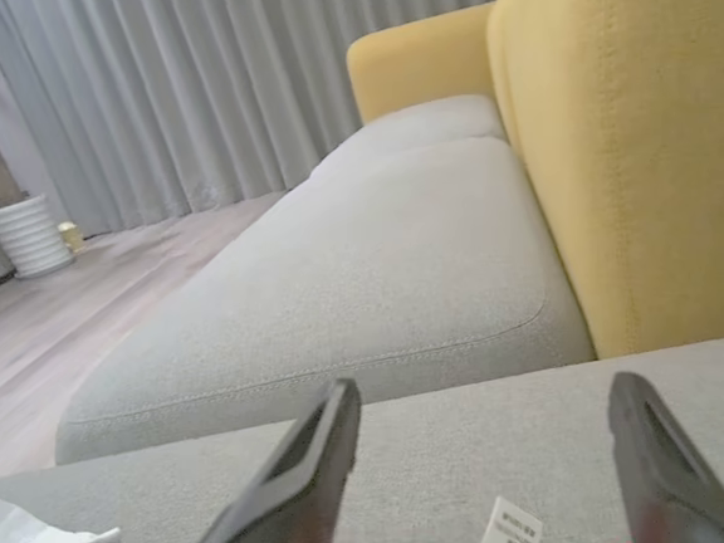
relative depth the wood floor at 47,347 wrt pixel 33,536: 1.83 meters
pixel 44,346 depth: 2.21 meters
estimated depth of pixel 605,268: 0.50 meters
